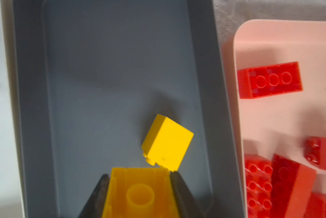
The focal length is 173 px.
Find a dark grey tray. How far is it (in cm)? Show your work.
Location: (26, 84)
Edges: (17, 100), (226, 91)
Span in the image = sqrt((226 - 17)^2 + (100 - 91)^2) = 209 px
Physical span ≈ 18.8 cm
Depth = focal length * physical span / span in the image = 173 * 18.8 / 209 = 15.6 cm
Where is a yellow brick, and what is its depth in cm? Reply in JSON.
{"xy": [140, 200], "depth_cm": 7.8}
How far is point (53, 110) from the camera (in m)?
0.184
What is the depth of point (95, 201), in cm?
7.2
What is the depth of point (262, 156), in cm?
20.5
